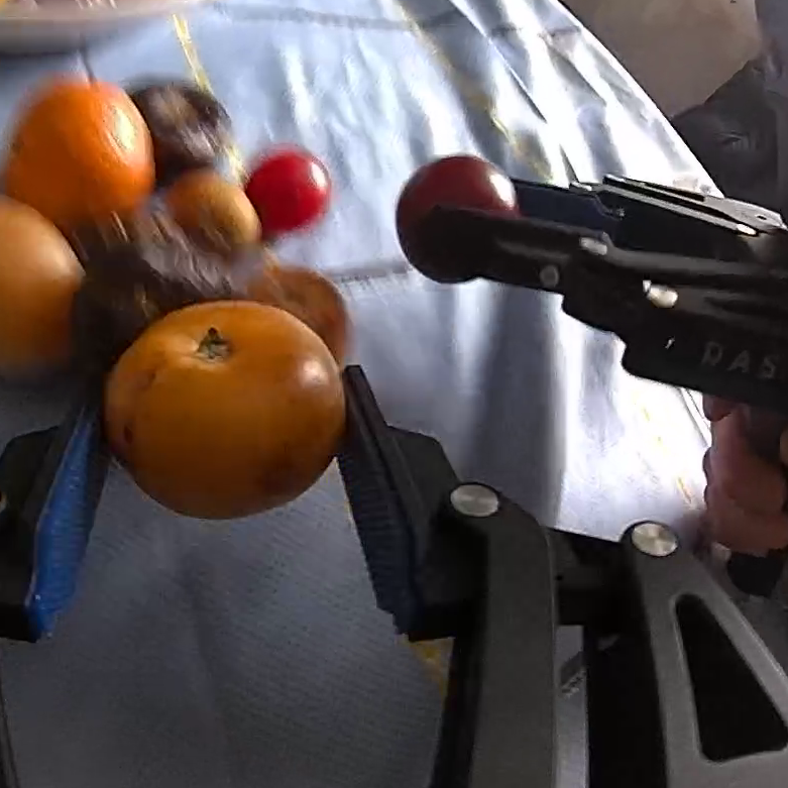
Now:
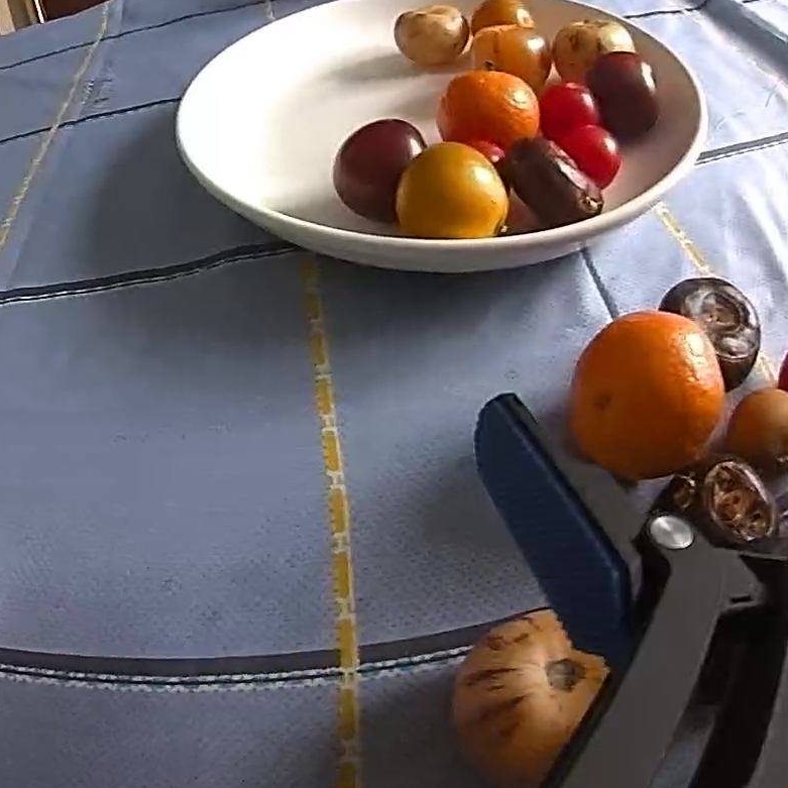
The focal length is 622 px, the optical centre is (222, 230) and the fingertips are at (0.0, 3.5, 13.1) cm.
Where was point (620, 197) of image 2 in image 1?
[124, 4]
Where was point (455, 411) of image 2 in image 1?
out of view
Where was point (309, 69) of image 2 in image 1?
out of view
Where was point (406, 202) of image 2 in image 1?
out of view
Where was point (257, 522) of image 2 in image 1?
out of view
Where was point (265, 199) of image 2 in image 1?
out of view
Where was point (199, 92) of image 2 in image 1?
out of view
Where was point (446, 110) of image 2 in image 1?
out of view
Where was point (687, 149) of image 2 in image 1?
out of view
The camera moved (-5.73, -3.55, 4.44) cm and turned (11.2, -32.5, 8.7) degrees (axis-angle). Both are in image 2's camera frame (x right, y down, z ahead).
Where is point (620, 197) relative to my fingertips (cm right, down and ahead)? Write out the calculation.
Match in image 1: (124, 4)
Lens distortion: too large to triangulate
Estimated depth ≈ 21.0 cm
Right of the camera ≈ 15.8 cm
Down from the camera ≈ -1.3 cm
From the fingertips = (right, down, depth) − fingertips = (15.8, -1.3, 21.0) − (0.0, 3.5, 13.1) = (15.8, -4.8, 7.9) cm
Would closing now pinch that exact spot? no
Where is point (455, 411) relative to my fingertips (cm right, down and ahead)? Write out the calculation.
Match in image 1: out of view, so can't triangulate
Estimated depth ≈ 18.1 cm
Right of the camera ≈ 7.4 cm
Down from the camera ≈ 5.7 cm
From the fingertips = (right, down, depth) − fingertips = (7.4, 5.7, 18.1) − (0.0, 3.5, 13.1) = (7.4, 2.2, 5.0) cm
Would closing now pinch that exact spot? no
